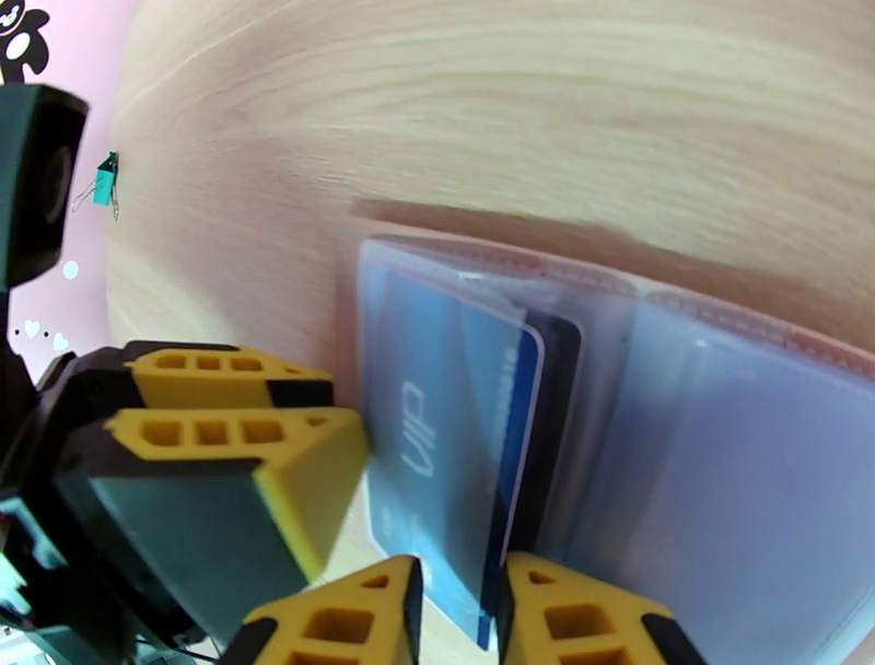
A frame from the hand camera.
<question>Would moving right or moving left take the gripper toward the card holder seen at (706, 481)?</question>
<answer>Right.</answer>
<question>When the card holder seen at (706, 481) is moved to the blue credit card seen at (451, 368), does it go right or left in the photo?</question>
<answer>Left.</answer>
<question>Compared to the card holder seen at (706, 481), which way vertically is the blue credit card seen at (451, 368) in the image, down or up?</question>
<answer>Up.</answer>
